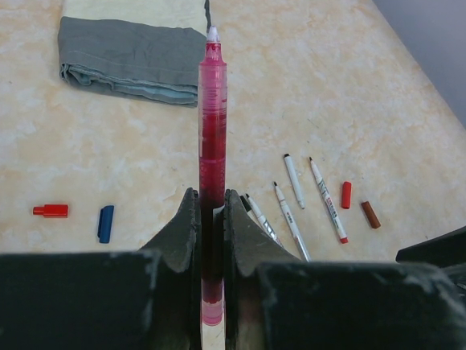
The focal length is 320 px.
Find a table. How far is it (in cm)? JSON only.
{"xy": [354, 59], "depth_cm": 62.5}
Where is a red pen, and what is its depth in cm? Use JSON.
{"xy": [212, 125], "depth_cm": 10.0}
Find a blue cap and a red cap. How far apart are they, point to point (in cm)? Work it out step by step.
Blue cap: pixel (104, 224), depth ~ 34.7 cm
Red cap: pixel (50, 210), depth ~ 33.4 cm
Difference across the image ~ 5.7 cm
Depth difference = 34.7 - 33.4 = 1.3 cm
Distance = sqrt(difference across the image**2 + depth difference**2) = sqrt(5.7**2 + 1.3**2) = 5.8 cm
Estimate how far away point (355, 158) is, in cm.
52.2
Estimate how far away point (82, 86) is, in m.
0.406
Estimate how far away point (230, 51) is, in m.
0.523
